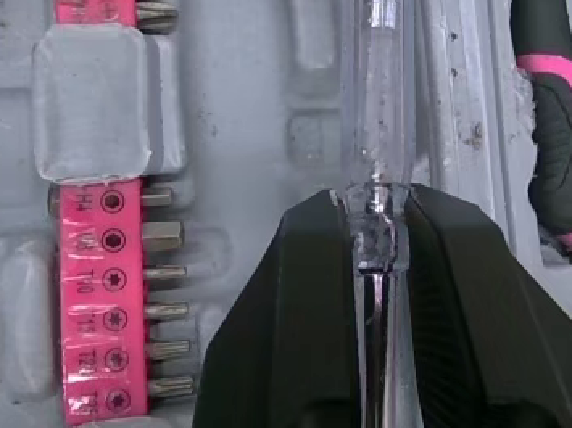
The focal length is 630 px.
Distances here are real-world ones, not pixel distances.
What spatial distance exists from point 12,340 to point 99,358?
1.6 cm

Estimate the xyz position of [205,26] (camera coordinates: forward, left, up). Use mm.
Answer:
(139, 18, 42)

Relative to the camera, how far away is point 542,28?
0.436 ft

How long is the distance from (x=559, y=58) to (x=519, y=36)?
1.0 cm

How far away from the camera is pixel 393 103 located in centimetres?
10.2

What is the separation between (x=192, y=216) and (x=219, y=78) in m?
0.03

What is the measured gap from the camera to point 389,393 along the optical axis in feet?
0.31

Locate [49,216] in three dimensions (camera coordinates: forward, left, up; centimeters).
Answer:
(13.7, 5.0, 0.0)

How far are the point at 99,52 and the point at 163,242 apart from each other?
40 millimetres

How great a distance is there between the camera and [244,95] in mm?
140

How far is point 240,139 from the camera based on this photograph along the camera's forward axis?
0.14 meters

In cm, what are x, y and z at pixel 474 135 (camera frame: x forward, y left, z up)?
(12.9, -3.9, 1.6)

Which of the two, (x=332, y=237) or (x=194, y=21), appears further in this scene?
(x=194, y=21)

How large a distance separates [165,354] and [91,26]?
6.7 cm

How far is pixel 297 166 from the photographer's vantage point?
0.14m

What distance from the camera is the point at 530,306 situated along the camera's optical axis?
6.7cm

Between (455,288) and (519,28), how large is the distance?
8.9cm

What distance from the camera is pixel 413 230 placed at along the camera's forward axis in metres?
0.09

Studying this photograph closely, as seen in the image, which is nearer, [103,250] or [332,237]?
[332,237]

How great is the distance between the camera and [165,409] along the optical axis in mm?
130

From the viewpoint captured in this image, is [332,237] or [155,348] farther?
[155,348]
